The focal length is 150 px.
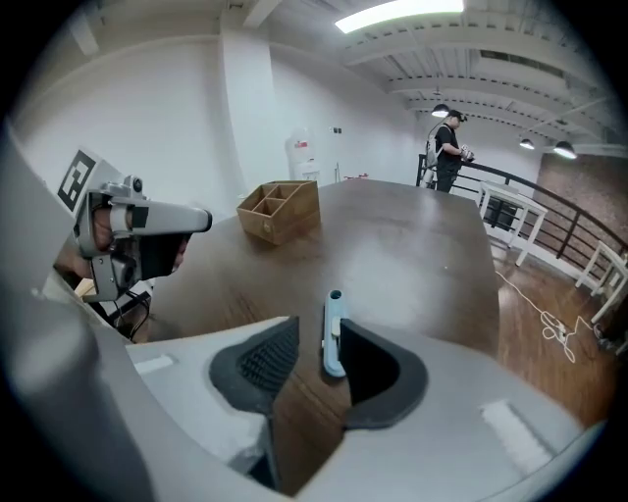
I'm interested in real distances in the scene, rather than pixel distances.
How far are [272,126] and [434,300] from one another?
1.836m

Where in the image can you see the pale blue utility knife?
(334,338)

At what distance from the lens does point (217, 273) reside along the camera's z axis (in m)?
0.251

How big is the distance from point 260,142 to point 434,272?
5.622 feet

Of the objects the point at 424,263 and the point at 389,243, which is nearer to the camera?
the point at 424,263

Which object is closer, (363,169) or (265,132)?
(265,132)

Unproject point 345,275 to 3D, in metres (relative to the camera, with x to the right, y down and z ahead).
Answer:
(0.044, 0.044, 0.227)

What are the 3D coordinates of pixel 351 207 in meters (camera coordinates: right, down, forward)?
(0.116, -0.134, 0.485)

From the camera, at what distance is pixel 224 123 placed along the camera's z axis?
110.1cm

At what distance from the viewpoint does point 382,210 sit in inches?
17.73

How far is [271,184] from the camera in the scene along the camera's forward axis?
386 mm

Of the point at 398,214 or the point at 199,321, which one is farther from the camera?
the point at 398,214

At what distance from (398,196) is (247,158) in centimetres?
140.6

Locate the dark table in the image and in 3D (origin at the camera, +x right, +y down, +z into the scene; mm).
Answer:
[412,256], at (177, 18, 249)

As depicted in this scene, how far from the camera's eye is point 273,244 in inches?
12.62

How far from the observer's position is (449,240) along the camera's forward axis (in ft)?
0.918

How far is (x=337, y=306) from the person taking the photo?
167 millimetres

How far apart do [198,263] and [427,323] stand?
0.432 m

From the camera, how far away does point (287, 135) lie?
1.620m
